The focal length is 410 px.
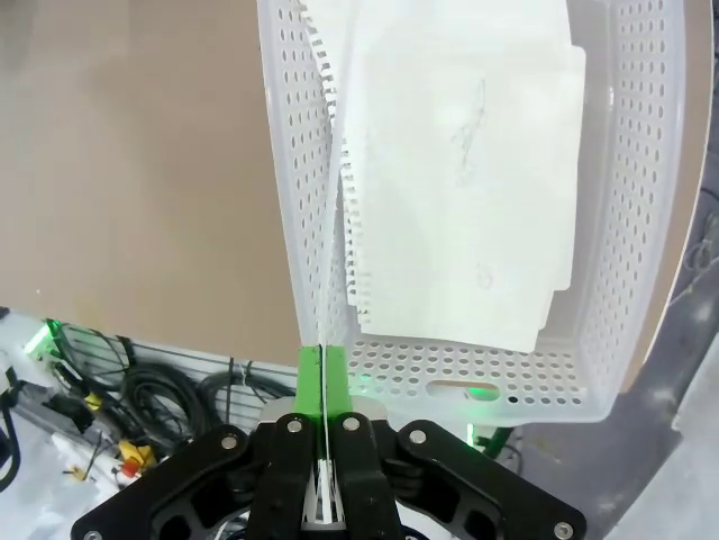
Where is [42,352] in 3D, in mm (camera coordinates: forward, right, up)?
(651, -652, -149)

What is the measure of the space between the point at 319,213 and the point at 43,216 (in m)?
0.356

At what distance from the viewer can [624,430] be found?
1.407 metres

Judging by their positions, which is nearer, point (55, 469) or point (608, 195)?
point (608, 195)

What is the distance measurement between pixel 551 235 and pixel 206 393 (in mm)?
601

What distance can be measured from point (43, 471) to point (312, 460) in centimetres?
128.6

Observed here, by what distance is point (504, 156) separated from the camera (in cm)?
24.3

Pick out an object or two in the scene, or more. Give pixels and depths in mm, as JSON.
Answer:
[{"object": "white lattice basket", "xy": [629, 249], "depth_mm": 211}, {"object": "white paper sheet", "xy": [334, 215], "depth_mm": 279}]

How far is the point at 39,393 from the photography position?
2.632 feet

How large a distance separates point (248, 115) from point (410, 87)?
4.60 inches

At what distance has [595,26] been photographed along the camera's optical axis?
18.9 cm

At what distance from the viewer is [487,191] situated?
0.257 meters

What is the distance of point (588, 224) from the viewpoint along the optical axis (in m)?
0.252

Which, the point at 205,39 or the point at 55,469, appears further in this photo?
the point at 55,469

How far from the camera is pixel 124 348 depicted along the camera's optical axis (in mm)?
651

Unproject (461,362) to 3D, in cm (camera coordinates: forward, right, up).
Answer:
(29.6, 7.5, -6.2)

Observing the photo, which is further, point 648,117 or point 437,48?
point 437,48

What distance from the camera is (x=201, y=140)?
0.940 feet
